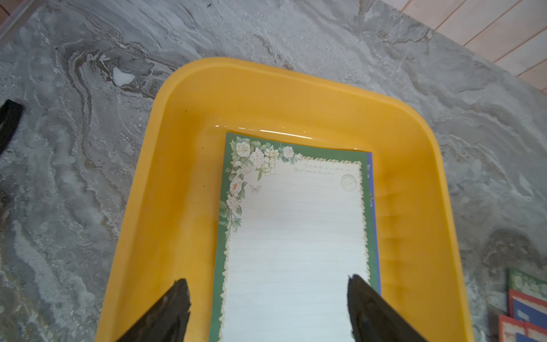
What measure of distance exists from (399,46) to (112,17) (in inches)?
15.44

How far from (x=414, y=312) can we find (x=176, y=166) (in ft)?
0.822

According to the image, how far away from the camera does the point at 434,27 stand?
0.366 metres

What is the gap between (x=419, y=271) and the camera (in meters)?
0.181

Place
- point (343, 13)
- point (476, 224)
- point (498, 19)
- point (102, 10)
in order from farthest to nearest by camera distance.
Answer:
point (498, 19), point (343, 13), point (476, 224), point (102, 10)

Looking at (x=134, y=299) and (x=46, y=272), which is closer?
(x=134, y=299)

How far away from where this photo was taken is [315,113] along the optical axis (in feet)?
0.652

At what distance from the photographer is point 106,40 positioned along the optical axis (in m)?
0.201

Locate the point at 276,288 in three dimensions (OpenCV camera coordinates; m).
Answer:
(0.002, 0.102, 0.178)

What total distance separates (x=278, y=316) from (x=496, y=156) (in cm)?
39.7

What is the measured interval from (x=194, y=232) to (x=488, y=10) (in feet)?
1.790

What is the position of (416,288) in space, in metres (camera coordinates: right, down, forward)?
(0.134, 0.103, 0.181)

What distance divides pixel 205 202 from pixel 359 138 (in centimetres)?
18.1

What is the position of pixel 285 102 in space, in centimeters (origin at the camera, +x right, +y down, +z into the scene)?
(1.1, -6.1, 18.5)

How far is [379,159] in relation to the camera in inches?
9.22

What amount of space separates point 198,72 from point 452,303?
10.26 inches

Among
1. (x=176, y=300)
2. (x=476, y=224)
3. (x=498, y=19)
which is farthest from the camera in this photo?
(x=498, y=19)

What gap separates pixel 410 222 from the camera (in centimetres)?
19.3

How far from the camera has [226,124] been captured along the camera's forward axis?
0.658ft

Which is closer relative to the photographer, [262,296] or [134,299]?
[134,299]

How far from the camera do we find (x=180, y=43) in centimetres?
22.1

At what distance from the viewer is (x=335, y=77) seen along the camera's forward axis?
0.267m

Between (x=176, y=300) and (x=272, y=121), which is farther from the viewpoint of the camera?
(x=272, y=121)
